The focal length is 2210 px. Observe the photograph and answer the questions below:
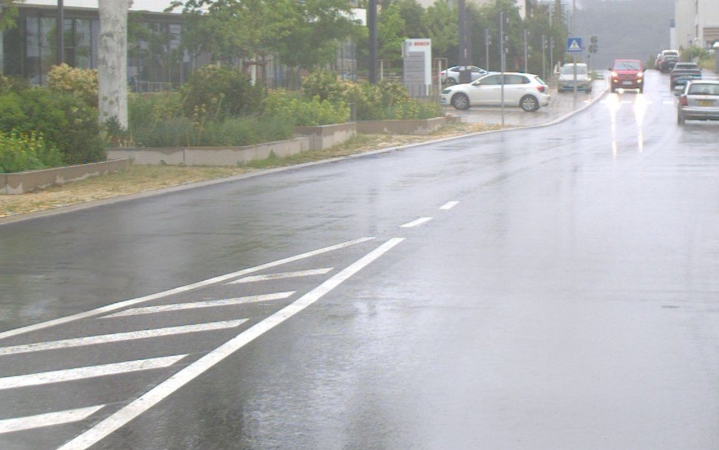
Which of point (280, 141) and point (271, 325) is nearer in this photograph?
point (271, 325)

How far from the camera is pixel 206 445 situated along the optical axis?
8952 mm

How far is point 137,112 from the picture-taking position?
123 feet

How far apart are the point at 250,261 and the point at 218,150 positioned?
1854cm

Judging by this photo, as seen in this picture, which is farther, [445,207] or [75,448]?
[445,207]

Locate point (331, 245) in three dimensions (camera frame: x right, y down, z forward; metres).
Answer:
(-0.24, 0.18, 19.17)

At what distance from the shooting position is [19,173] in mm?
27477

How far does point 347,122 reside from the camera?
46.2 meters

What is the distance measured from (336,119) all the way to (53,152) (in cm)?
1623

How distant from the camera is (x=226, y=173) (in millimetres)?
30366

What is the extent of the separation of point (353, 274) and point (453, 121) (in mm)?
39950

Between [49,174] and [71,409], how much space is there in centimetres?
1815

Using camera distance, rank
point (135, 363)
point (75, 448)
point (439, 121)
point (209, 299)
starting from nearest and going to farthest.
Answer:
point (75, 448) → point (135, 363) → point (209, 299) → point (439, 121)

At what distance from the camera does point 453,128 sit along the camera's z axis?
5246cm

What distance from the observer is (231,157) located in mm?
34844

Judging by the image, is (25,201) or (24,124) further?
(24,124)

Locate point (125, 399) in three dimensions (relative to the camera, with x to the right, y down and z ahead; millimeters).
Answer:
(-1086, 804, 10273)

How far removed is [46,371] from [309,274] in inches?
218

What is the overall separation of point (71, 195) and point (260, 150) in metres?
10.4

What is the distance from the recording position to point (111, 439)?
9.13 meters

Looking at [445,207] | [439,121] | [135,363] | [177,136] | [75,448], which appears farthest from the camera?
[439,121]

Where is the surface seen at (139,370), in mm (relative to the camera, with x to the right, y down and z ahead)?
(-1098, 719, 11046)

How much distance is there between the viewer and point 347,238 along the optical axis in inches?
775
